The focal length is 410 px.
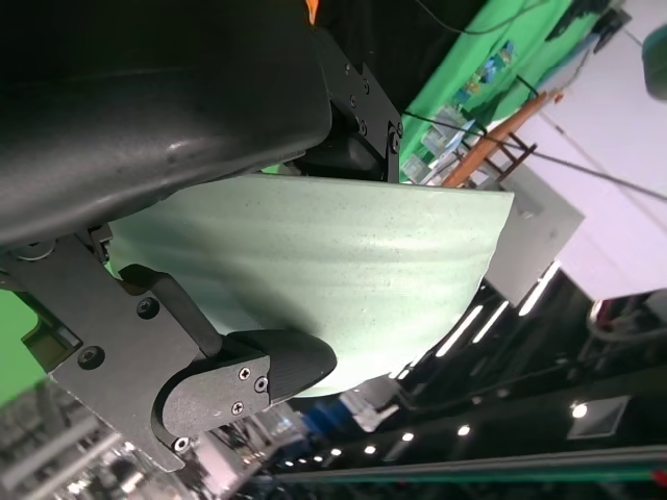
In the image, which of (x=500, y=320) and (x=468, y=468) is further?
(x=500, y=320)

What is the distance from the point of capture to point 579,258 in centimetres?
216.4

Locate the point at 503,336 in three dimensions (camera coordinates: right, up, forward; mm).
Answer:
(2287, -1204, 5715)

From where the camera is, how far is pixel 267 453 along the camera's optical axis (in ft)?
20.176

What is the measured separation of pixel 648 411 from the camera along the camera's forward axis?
3.265 meters

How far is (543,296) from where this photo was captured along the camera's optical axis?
17.925 ft

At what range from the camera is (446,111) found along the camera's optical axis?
0.821 metres

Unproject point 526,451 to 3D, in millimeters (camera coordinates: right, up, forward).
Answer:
(1834, -1977, 3986)

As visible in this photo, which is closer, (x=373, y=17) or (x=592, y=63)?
(x=373, y=17)

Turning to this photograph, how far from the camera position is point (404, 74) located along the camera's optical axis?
763mm

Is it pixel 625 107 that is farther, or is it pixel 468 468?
pixel 468 468

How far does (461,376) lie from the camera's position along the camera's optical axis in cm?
608.7

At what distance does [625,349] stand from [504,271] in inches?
150.56

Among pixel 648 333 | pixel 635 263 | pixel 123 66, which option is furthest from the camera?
pixel 648 333

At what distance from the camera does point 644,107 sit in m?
1.553

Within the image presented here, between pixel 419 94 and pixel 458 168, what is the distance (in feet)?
0.932

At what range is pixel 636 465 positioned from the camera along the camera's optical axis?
270.3 centimetres

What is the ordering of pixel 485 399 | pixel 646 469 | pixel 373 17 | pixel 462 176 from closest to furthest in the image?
pixel 373 17 < pixel 462 176 < pixel 646 469 < pixel 485 399

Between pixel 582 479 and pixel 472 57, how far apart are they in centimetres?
350.5

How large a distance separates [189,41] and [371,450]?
6.997m

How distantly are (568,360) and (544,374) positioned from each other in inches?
12.42

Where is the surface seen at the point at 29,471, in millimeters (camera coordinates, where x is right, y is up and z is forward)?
(-1091, -772, 1415)

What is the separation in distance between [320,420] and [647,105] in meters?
6.039
